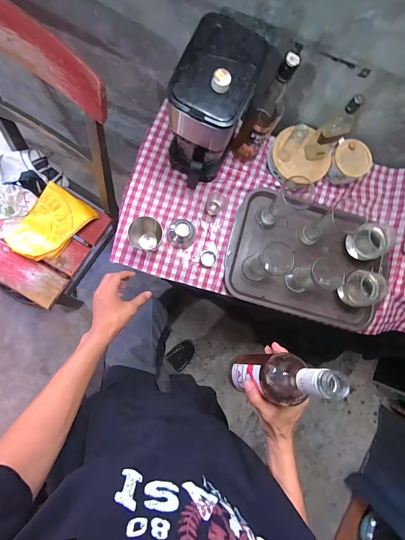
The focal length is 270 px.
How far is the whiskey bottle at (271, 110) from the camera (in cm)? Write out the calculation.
Edge pixels: (302, 46), (232, 152)
True span ≈ 27.9 cm
Span in the image = √((302 - 232)² + (152 - 46)²) = 127 px
Distance = focal length · true span / span in the image = 270 · 27.9 / 127 = 59.3 cm
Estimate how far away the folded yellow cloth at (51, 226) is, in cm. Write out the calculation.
Edge pixels: (76, 197), (26, 257)
True span ≈ 25.7 cm
Span in the image = √((76 - 26)² + (257 - 197)²) = 78 px
Distance = focal length · true span / span in the image = 270 · 25.7 / 78 = 89.0 cm
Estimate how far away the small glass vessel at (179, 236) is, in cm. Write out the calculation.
Edge pixels: (182, 219), (182, 249)
True span ≈ 7.6 cm
Span in the image = 249 - 219 = 30 px
Distance = focal length · true span / span in the image = 270 · 7.6 / 30 = 68.4 cm
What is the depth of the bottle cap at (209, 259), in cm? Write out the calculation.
Edge pixels: (208, 250), (208, 267)
True span ≈ 4.5 cm
Span in the image = 267 - 250 = 17 px
Distance = focal length · true span / span in the image = 270 · 4.5 / 17 = 71.5 cm
